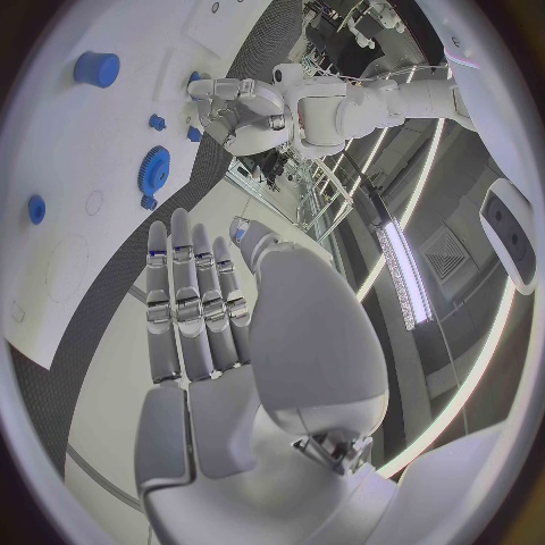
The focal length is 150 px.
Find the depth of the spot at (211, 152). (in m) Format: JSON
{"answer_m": 0.390}

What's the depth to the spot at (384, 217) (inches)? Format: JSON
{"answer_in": 22.1}

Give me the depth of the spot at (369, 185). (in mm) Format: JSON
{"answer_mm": 609}

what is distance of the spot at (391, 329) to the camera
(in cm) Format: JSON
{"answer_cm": 195.6}

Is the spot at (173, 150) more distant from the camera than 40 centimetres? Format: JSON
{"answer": false}

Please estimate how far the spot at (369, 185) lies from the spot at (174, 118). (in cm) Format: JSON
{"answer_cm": 79.8}

